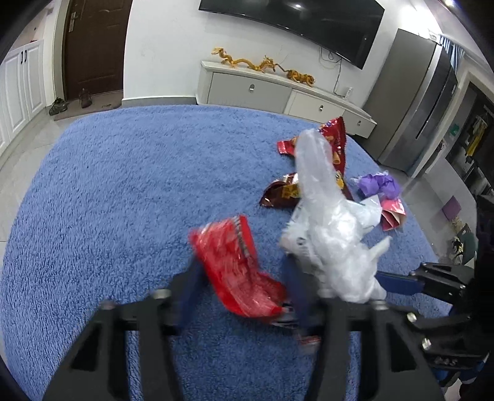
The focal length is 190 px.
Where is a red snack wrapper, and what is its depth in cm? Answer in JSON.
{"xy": [223, 245], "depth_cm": 11.7}
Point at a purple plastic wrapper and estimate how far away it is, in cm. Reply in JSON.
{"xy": [381, 183], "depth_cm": 20.8}
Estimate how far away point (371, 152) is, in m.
1.75
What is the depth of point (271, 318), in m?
0.10
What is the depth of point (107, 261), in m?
0.10
